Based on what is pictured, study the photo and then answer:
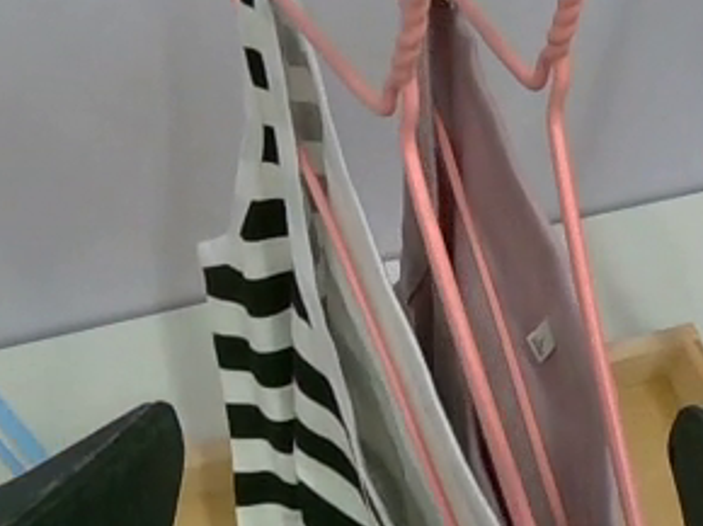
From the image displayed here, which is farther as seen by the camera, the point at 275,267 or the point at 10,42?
the point at 10,42

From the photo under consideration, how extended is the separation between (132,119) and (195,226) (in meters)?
0.115

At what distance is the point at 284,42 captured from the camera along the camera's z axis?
0.336 m

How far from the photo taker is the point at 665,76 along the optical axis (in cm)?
71.2

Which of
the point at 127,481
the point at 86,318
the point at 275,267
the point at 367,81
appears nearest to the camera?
the point at 127,481

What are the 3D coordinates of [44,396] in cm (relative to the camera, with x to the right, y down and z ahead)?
(-22.4, 9.9, 71.5)

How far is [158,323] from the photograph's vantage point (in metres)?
0.754

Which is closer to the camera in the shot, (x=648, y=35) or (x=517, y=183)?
(x=517, y=183)

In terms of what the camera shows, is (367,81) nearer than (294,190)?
No

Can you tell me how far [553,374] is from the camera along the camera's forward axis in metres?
0.313

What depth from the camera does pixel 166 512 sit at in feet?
0.477

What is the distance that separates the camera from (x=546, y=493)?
0.285 metres

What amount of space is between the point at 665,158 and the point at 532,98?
17.5cm

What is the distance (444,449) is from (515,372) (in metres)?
0.057

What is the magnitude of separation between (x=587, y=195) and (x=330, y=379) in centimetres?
47.3

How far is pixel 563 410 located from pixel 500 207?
0.077 meters

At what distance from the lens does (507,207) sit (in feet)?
1.081

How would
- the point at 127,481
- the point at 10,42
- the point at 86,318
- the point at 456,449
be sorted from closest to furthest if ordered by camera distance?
the point at 127,481 < the point at 456,449 < the point at 10,42 < the point at 86,318

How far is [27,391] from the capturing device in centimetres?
71.8

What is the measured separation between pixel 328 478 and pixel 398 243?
36.3cm

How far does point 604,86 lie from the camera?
2.300 feet

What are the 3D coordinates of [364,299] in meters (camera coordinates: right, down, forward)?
(0.005, 0.013, 0.329)

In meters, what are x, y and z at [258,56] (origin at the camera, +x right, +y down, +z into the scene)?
(-0.034, -0.076, 0.362)
